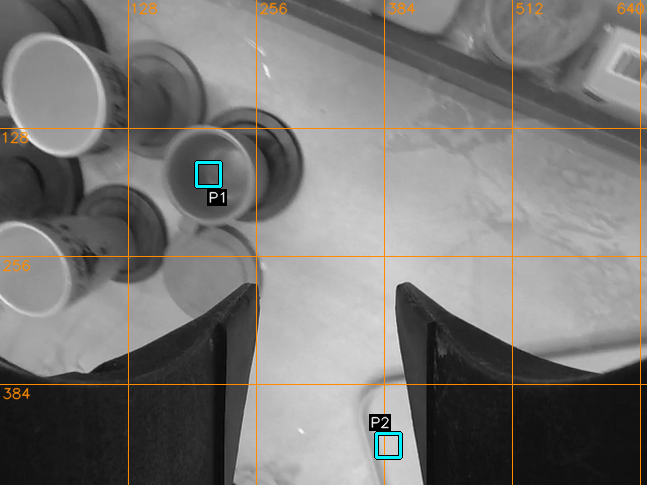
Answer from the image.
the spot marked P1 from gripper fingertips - 8 in
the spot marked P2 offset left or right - right 2 in
